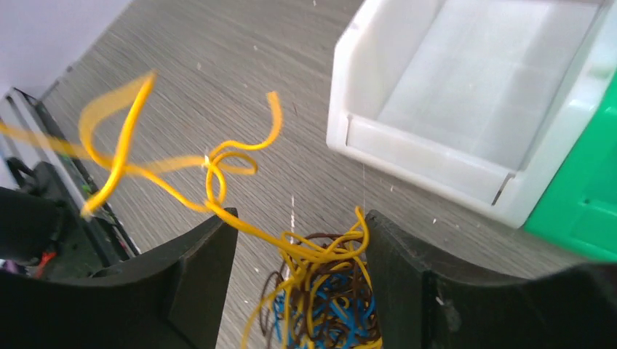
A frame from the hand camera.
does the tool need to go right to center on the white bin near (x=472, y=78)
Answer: Yes.
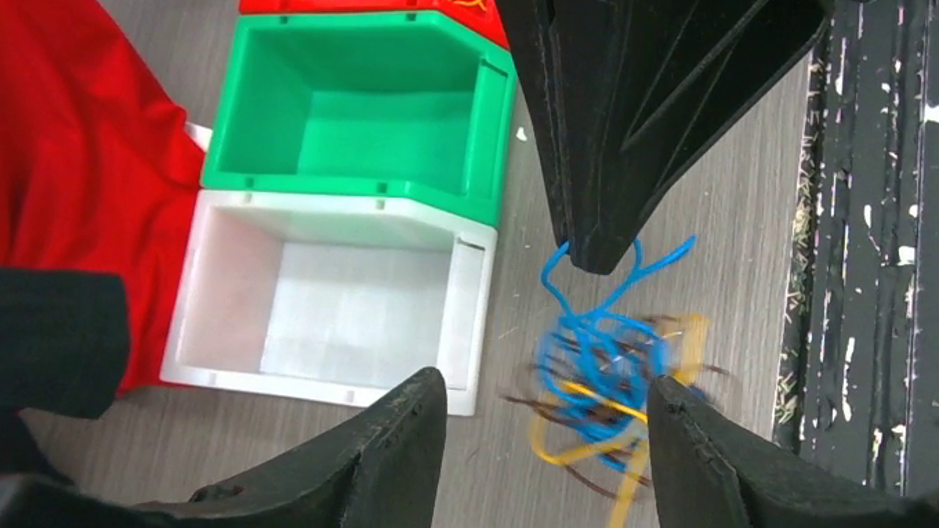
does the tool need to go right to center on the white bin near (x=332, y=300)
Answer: No.
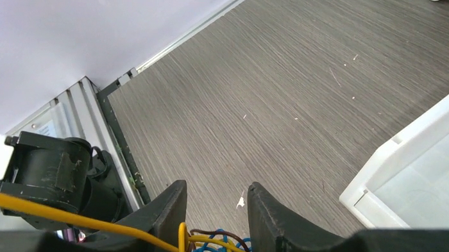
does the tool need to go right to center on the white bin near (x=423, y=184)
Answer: Yes.
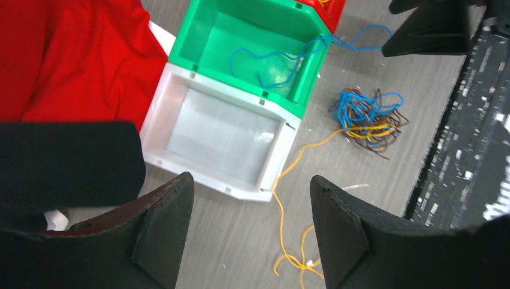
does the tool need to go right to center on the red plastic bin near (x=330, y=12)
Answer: Yes.
